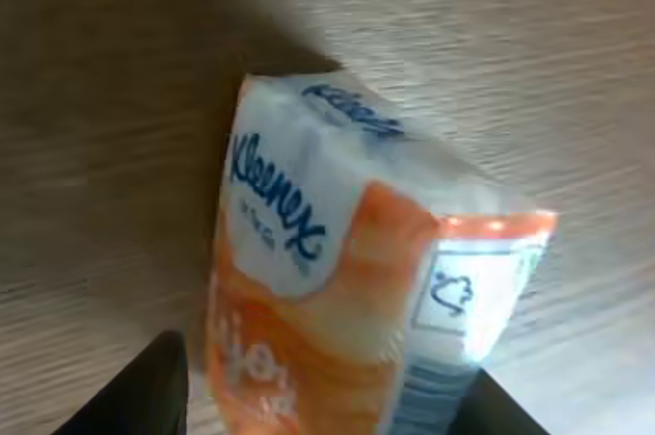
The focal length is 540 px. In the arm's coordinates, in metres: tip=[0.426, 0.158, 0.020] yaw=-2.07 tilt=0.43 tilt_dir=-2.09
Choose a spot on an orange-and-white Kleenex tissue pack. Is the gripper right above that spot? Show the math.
Orange-and-white Kleenex tissue pack: pixel (340, 282)
Going straight down, the gripper lands at: (292, 360)
Gap right in the image ≈ 0.001 m
Gap up in the image ≈ 0.028 m
Image right, in the arm's axes = (cos(yaw), sin(yaw)) = (cos(-2.07), sin(-2.07)) = (-0.479, -0.878)
Image up, in the arm's axes = (-sin(yaw), cos(yaw)) = (0.878, -0.479)
Move = gap right · image right + gap up · image up = 0.001 · (-0.479, -0.878) + 0.028 · (0.878, -0.479) = (0.024, -0.014) m
Target = tip + move = (0.426, 0.158) + (0.024, -0.014) = (0.450, 0.144) m
Distance to move = √(0.024² + (-0.014)²) = 0.028 m
Lined up (within 0.02 m)? 0.028 ≥ 0.02, so no
